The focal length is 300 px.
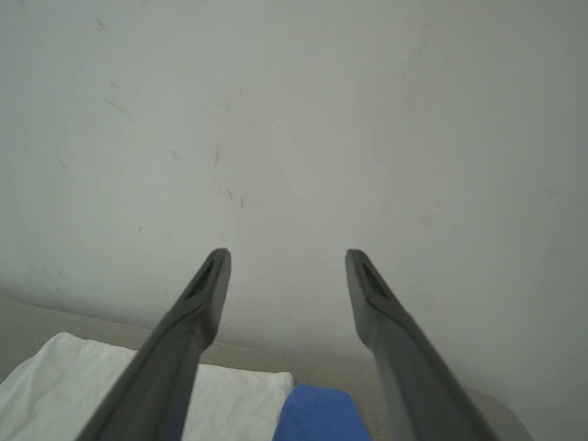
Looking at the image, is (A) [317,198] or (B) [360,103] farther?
(A) [317,198]

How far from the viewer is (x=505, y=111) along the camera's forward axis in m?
0.333

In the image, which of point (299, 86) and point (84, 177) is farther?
point (84, 177)

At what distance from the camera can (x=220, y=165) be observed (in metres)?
0.416

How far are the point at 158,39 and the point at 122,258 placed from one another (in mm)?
360

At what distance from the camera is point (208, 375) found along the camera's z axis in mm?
383

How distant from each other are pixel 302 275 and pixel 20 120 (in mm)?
493

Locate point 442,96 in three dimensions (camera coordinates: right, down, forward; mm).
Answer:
(168, -140, 337)

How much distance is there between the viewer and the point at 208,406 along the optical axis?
0.343 m

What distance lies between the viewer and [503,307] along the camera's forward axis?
1.456 feet

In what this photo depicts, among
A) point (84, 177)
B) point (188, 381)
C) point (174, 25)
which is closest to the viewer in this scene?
point (188, 381)

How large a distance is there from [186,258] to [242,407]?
9.79 inches

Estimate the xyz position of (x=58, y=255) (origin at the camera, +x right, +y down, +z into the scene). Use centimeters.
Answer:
(-44.1, 6.5, 54.7)

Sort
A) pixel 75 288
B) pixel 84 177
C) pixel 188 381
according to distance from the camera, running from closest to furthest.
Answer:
pixel 188 381 < pixel 84 177 < pixel 75 288

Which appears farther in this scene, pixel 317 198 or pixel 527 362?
pixel 527 362

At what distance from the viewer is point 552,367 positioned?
479 mm

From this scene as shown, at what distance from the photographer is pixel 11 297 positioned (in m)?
0.628

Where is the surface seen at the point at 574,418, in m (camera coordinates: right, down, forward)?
(0.510, 0.360, 0.521)

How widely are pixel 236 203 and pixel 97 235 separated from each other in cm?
27.1

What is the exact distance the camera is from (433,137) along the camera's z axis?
35.8cm

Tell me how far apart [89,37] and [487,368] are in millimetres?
770

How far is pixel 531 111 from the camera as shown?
1.078ft

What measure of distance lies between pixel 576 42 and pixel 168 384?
0.449 m
